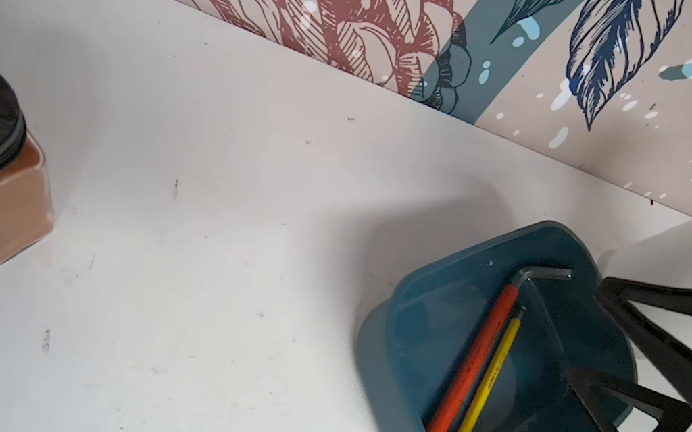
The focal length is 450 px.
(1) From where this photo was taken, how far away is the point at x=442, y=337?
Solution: About 14.6 in from the camera.
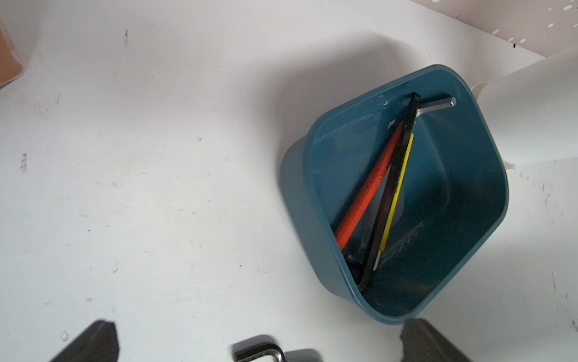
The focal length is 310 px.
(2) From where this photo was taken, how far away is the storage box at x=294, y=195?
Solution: About 10.3 in from the camera.
